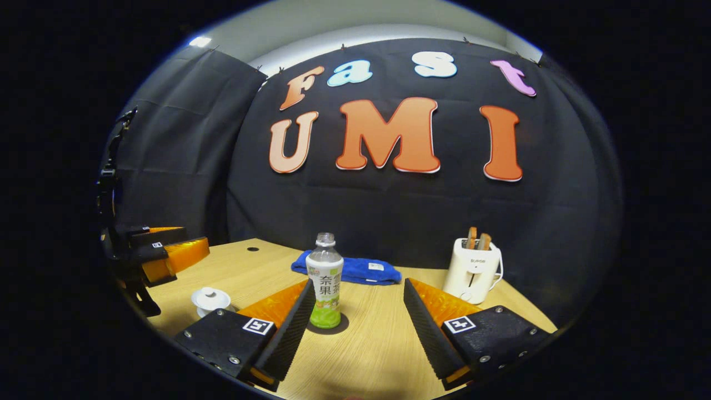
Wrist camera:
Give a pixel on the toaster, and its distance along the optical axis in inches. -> column 472, row 272, 11.3 inches
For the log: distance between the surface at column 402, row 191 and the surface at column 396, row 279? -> roughly 12.0 inches
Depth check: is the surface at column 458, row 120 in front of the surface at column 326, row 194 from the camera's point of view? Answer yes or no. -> yes
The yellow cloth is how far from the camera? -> There isn't a yellow cloth in this view.
